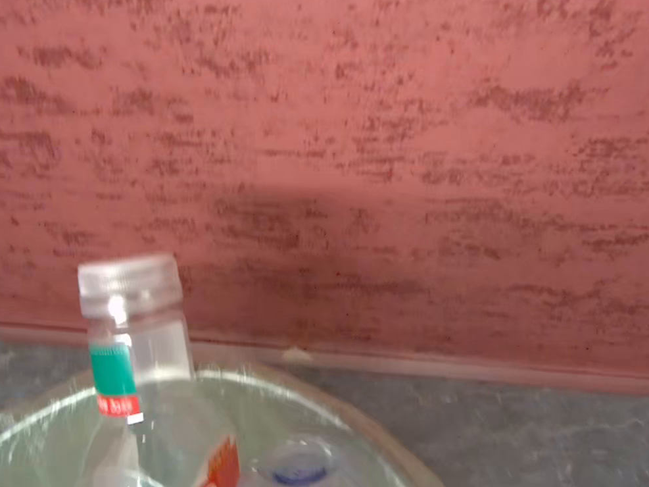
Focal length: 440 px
Prompt: the surface at x=567, y=230 further from lens than the surface at x=501, y=9
Write 1 for yes and 0 for no.
Response: 1

Prompt: Which lies at a shorter distance from the camera: the surface at x=258, y=139 or the surface at x=113, y=389? Tell me briefly.
Response: The surface at x=113, y=389, I think.

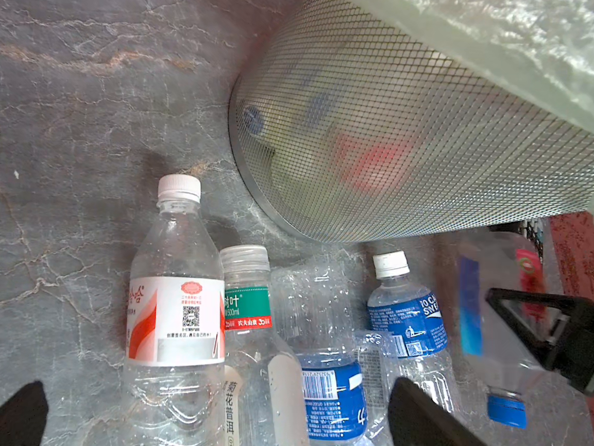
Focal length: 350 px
Prompt: the surface at x=570, y=115 further from lens than the surface at x=60, y=94
Write 1 for yes and 0 for no.
Response: 0

Prompt: Which lies at a shorter distance from the camera: the surface at x=20, y=98 or the surface at x=590, y=399? Tell me briefly.
Response: The surface at x=20, y=98, I think.

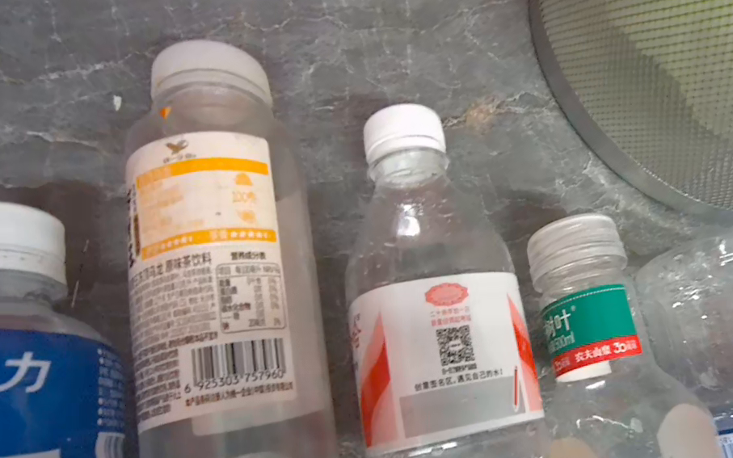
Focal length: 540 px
Prompt: Which lies at a shorter distance from the camera: the surface at x=5, y=56 or the surface at x=475, y=457? Tell me briefly.
Response: The surface at x=475, y=457, I think.

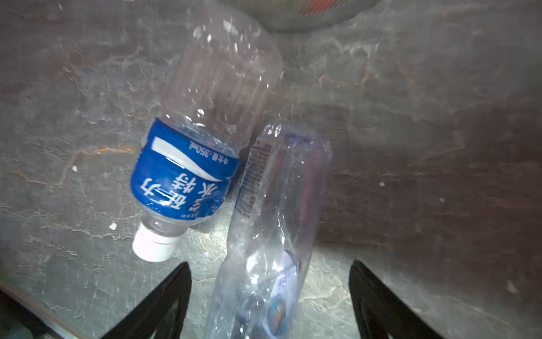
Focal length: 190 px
Prompt: Which lies at a shorter distance from the camera: the surface at x=483, y=72 or the surface at x=359, y=280? Tell me briefly.
Response: The surface at x=359, y=280, I think.

